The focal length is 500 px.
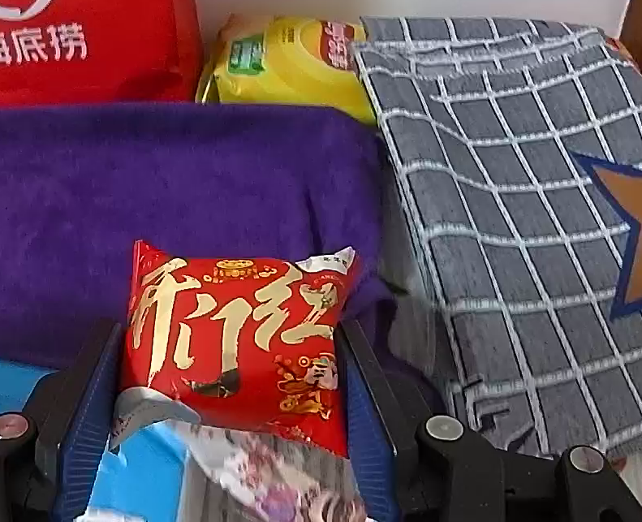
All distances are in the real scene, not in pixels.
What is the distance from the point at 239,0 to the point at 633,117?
13.60 inches

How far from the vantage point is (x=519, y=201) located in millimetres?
305

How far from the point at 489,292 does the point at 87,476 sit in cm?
21.0

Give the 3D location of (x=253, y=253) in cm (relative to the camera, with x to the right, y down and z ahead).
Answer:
(-4.0, -0.4, 29.5)

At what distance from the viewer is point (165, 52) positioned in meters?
0.302

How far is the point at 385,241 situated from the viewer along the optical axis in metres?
0.315

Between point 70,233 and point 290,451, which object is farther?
point 70,233

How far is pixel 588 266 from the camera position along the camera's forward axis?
0.931ft

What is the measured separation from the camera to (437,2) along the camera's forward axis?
412 millimetres

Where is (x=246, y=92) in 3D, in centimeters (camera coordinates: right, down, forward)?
(-5.1, -12.0, 34.2)

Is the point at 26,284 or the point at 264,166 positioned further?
the point at 264,166

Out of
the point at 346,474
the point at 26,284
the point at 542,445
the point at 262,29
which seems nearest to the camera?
the point at 542,445

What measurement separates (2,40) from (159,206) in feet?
0.559

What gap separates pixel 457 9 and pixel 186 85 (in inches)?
10.55

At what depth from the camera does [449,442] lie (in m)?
0.075

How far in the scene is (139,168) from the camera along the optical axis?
0.330 m

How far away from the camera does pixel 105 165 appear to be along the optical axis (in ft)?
1.086

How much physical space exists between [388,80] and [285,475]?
0.801ft

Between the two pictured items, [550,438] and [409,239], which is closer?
[550,438]

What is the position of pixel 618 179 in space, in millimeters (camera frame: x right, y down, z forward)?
(225, -52, 322)

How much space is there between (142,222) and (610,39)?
1.537 ft

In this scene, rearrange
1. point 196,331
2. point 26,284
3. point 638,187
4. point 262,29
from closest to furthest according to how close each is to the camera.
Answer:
point 196,331 < point 26,284 < point 638,187 < point 262,29

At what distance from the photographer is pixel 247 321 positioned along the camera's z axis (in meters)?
0.102
